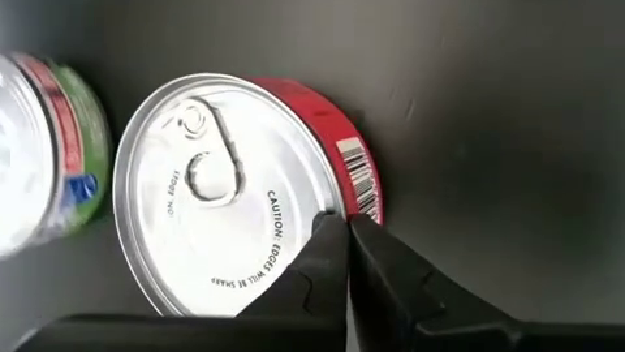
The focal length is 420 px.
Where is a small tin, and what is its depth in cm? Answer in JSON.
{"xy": [7, 136], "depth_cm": 16.0}
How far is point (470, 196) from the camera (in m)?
0.143
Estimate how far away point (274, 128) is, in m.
0.120
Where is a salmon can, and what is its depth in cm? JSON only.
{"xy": [244, 158], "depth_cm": 12.6}
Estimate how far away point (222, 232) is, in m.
0.132
